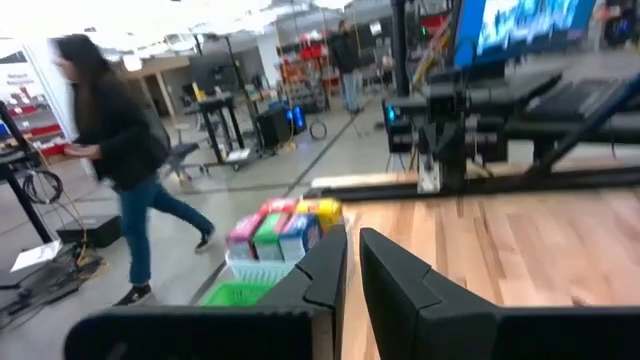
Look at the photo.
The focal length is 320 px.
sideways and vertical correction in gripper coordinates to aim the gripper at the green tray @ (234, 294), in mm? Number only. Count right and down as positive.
-148, 278
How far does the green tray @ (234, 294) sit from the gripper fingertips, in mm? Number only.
444
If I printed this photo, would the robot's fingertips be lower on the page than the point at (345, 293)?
no
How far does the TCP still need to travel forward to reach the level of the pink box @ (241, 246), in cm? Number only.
33.0
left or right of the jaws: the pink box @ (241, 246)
left
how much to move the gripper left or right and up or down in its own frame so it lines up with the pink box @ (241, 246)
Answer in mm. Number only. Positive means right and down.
-134, 203
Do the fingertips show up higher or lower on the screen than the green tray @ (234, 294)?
higher
